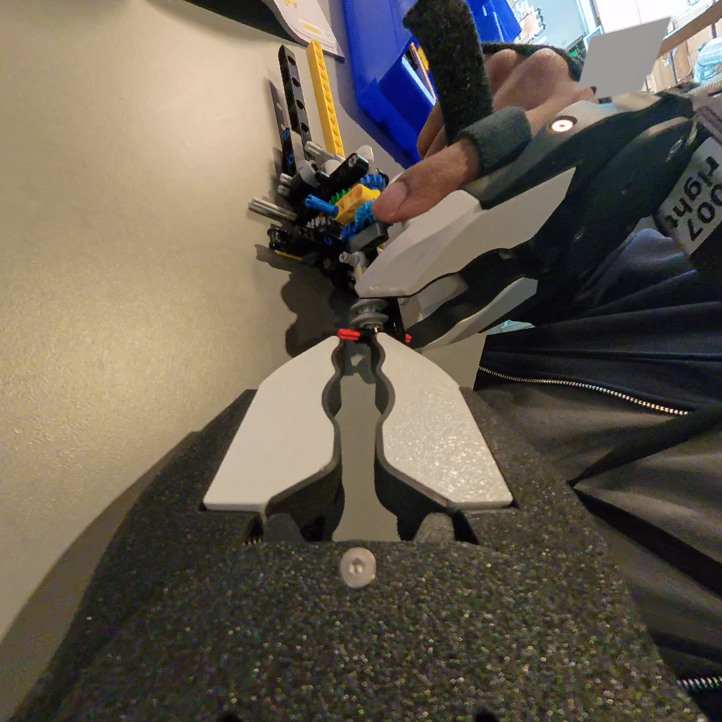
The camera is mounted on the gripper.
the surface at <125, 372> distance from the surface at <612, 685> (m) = 0.134
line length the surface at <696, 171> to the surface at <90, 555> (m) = 0.262
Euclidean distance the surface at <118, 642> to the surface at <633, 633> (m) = 0.075
